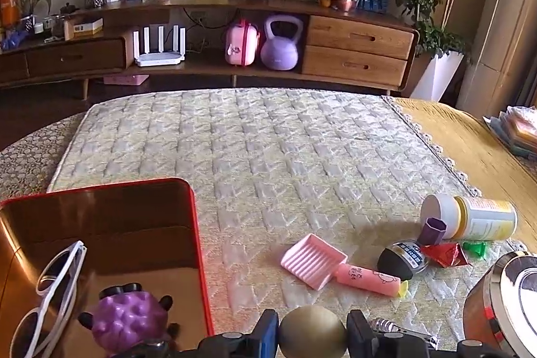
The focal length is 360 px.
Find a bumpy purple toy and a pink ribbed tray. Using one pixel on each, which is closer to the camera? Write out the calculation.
Bumpy purple toy: pixel (127, 318), depth ~ 18.9 cm
Pink ribbed tray: pixel (311, 260), depth ~ 31.5 cm
Comparison: 18.9 < 31.5
Closer: bumpy purple toy
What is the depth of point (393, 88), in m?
1.66
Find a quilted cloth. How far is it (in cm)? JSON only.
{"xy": [277, 166], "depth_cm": 41.7}
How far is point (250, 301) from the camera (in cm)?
27.6
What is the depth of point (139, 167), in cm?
37.9
